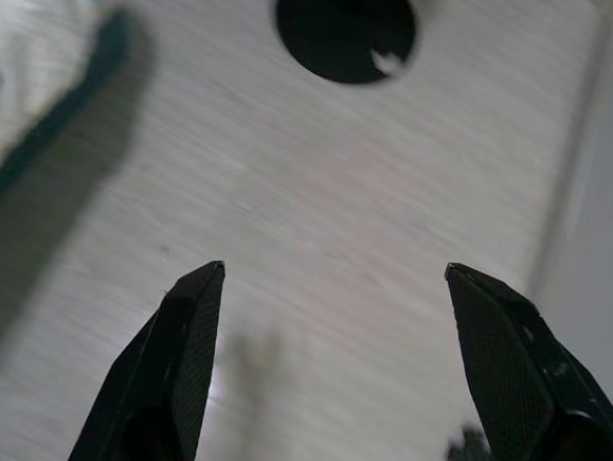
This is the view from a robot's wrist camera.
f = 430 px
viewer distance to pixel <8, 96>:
405 millimeters
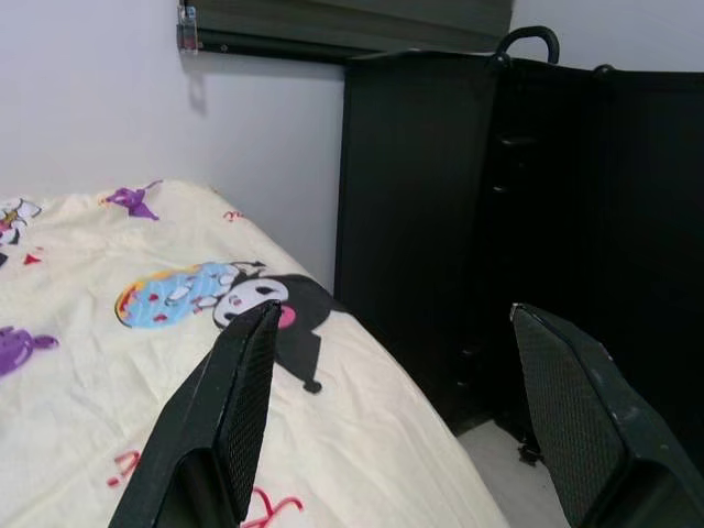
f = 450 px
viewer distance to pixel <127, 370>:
426 millimeters
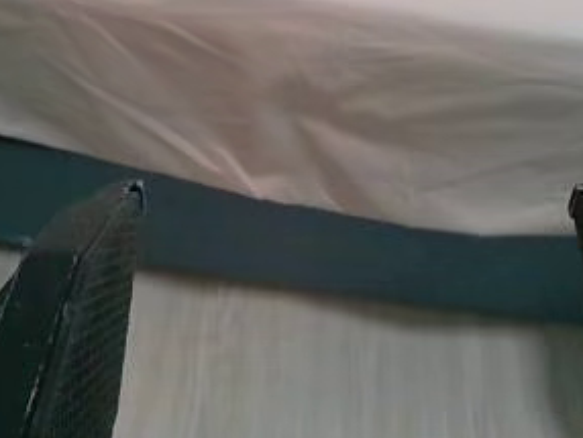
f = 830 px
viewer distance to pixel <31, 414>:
70 millimeters
